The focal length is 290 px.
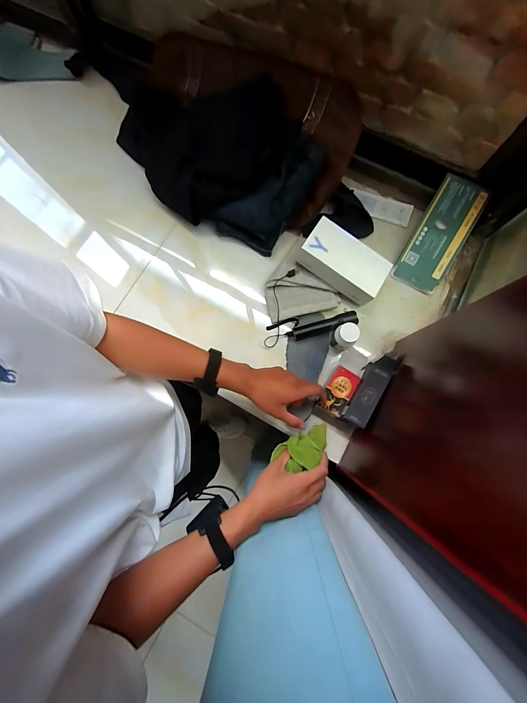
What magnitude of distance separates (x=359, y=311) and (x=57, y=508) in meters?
0.62

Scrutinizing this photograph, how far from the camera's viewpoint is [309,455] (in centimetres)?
49.9

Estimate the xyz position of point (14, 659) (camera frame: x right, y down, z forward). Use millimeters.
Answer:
(-159, 196, 184)

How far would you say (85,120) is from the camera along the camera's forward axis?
2.750 feet

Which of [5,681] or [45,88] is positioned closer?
[5,681]

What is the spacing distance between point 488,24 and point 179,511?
126.1 centimetres

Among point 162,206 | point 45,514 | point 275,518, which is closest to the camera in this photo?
point 45,514

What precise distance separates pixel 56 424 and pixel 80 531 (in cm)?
10.3

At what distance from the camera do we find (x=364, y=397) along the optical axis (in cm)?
53.6

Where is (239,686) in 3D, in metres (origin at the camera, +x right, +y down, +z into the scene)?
(-0.018, 0.246, 0.213)

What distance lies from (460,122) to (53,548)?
125.7 cm

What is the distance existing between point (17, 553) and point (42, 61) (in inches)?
48.91

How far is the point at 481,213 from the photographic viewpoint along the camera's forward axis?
0.63 meters

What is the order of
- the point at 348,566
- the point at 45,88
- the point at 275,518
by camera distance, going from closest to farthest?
the point at 348,566, the point at 275,518, the point at 45,88

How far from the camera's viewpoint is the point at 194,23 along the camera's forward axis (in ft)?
3.02

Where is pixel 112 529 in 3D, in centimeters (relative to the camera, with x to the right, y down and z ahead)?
(-16.1, 18.9, 30.6)

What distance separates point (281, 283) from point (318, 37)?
0.77 meters

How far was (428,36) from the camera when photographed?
2.369 ft

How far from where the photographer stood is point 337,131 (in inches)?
24.10

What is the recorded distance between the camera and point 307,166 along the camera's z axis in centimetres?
60.9

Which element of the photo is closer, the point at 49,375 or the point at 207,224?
the point at 49,375

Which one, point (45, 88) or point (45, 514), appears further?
point (45, 88)

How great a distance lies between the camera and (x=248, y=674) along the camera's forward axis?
8.63 inches
